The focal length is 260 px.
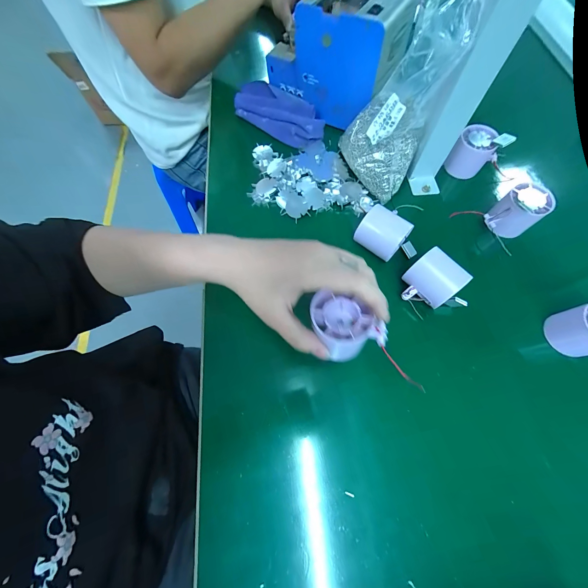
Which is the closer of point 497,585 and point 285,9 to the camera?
point 497,585

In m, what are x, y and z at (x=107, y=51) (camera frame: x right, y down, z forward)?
(-0.346, -0.450, 0.484)

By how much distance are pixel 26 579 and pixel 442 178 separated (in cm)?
66.2

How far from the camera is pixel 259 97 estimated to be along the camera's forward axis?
44.7cm

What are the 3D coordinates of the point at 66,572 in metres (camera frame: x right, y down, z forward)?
(-0.181, 0.222, 0.208)

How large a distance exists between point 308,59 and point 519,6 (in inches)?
10.00

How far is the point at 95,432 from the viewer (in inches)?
10.58

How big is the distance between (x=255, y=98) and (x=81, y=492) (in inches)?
22.57

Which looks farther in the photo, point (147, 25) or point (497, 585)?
point (147, 25)

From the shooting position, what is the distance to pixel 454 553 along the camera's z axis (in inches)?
9.41

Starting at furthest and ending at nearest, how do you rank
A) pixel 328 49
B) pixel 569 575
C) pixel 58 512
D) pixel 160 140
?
pixel 160 140 → pixel 328 49 → pixel 569 575 → pixel 58 512

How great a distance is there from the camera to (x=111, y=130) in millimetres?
1848

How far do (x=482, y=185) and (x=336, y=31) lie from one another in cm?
32.4

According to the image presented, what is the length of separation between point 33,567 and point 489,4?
0.583 metres

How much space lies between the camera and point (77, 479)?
242mm

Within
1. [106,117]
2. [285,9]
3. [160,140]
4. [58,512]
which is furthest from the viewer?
[106,117]

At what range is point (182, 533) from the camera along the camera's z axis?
0.315 meters

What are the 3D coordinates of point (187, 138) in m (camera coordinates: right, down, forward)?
(-0.254, -0.370, 0.622)

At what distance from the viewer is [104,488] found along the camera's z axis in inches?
9.93

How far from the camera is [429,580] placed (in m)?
0.232

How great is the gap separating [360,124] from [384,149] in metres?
0.053

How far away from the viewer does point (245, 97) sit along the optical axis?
45.2cm

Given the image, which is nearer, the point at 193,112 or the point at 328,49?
the point at 328,49
